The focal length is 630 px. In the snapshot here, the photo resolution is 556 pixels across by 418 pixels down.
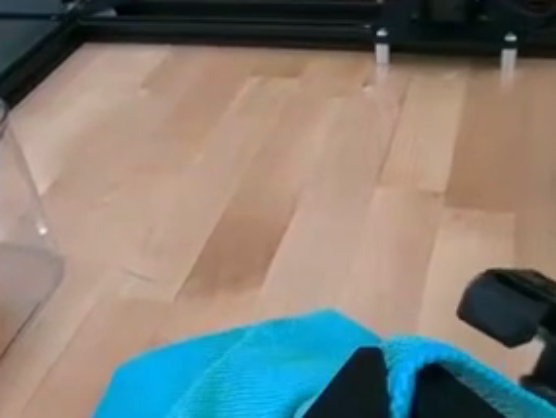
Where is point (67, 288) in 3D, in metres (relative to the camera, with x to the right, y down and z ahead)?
(-0.127, 0.049, 0.394)

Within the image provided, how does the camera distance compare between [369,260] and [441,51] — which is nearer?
[369,260]

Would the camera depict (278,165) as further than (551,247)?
Yes

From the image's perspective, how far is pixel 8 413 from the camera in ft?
1.072

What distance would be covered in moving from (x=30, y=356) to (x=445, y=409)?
325 mm

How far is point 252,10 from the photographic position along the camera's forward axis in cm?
66.4

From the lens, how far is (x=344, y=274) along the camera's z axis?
14.33 inches

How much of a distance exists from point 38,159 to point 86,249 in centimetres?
13.2

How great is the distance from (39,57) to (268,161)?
0.299m

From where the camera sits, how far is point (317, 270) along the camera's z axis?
369mm

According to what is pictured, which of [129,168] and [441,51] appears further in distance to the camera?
[441,51]

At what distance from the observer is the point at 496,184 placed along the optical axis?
0.402 m

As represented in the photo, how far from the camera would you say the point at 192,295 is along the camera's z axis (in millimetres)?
371

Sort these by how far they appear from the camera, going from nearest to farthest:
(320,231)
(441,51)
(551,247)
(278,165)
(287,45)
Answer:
(551,247), (320,231), (278,165), (441,51), (287,45)

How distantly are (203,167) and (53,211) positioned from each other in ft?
0.356

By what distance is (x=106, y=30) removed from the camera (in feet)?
2.202

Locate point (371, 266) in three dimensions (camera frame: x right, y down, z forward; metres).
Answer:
(0.055, 0.034, 0.365)

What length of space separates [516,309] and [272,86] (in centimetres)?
37.3

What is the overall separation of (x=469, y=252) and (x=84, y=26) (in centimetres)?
48.9

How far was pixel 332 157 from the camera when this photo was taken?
455mm

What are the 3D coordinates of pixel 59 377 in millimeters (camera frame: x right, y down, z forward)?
(-115, 90, 340)

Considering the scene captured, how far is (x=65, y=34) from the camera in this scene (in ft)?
2.195

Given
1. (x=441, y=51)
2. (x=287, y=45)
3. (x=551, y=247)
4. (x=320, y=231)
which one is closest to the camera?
(x=551, y=247)
